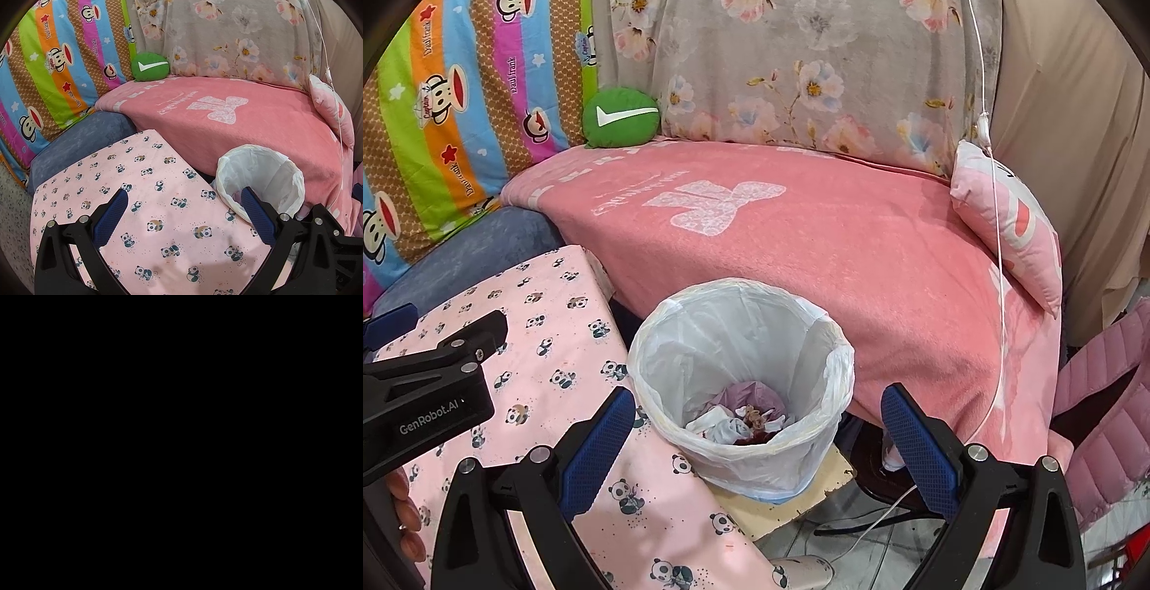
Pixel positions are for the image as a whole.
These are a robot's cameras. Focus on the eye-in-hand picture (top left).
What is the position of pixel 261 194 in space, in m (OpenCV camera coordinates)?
(0.290, 0.171, 0.452)

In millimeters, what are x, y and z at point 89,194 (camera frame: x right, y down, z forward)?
(-280, 134, 326)

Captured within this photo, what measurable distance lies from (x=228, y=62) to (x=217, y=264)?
1087 millimetres

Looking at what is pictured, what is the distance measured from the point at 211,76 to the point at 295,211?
3.525 ft

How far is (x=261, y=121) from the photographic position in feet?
1.47

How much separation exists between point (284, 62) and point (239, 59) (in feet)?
1.07

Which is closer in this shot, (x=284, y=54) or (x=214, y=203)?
(x=214, y=203)

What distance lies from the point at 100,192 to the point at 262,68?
1086mm

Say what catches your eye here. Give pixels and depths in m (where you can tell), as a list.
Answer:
- pink panda-print tablecloth (147, 181): 0.354 m
- green cushion (149, 67): 1.055 m
- blue seat (86, 138): 0.611 m
- bin (260, 179): 0.433 m
- floral quilt (227, 38): 0.698 m
- striped monkey-print quilt (49, 68)

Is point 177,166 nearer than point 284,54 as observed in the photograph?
Yes

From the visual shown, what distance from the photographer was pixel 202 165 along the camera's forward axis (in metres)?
0.57

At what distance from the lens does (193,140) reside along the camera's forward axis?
1.725 feet

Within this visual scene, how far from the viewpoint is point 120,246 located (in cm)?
22.0

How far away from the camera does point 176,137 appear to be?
0.57 m

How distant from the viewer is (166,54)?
1.07m

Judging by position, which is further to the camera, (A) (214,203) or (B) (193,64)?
(B) (193,64)

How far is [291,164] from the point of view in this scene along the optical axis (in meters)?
0.32

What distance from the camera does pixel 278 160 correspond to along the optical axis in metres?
0.35
